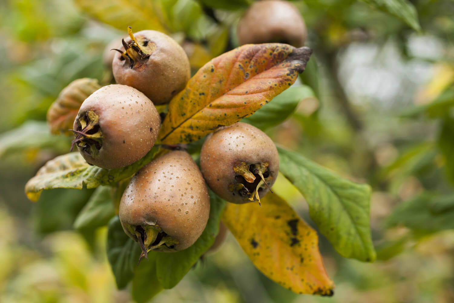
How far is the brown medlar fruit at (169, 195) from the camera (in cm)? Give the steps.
Endpoints: (171, 150), (170, 251)
Physical span ≈ 3.9 cm
Span in pixels = √((171 - 170)² + (251 - 150)²) = 101 px
Focal length ≈ 920 px
Depth = focal length · physical span / span in pixels = 920 · 3.9 / 101 = 35.5 cm
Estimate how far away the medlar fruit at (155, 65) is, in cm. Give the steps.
Endpoints: (113, 49), (183, 88)
Physical span ≈ 3.2 cm
Span in pixels = √((183 - 113)² + (88 - 49)²) = 80 px
Depth = focal length · physical span / span in pixels = 920 · 3.2 / 80 = 36.8 cm
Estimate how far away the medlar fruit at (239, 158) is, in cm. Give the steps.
Endpoints: (239, 122), (239, 203)
Physical span ≈ 3.2 cm
Span in pixels = 203 - 122 = 81 px
Depth = focal length · physical span / span in pixels = 920 · 3.2 / 81 = 36.3 cm
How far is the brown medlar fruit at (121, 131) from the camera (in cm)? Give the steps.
Endpoints: (73, 126), (160, 126)
Physical span ≈ 3.3 cm
Span in pixels = 160 - 73 = 87 px
Depth = focal length · physical span / span in pixels = 920 · 3.3 / 87 = 34.9 cm
